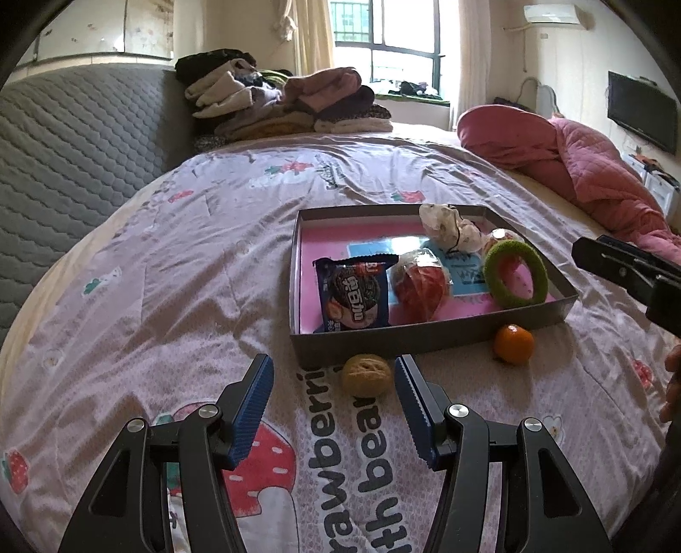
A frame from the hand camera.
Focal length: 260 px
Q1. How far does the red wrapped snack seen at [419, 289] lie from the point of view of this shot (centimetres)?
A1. about 19.9 cm

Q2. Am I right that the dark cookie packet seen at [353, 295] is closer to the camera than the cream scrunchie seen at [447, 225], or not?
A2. yes

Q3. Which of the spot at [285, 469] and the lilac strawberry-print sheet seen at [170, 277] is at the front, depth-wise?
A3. the spot at [285, 469]

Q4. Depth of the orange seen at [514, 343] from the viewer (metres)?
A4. about 0.173 m

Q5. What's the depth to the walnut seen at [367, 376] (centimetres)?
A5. about 16.7 cm

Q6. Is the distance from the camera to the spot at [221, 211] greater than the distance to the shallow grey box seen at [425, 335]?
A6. yes

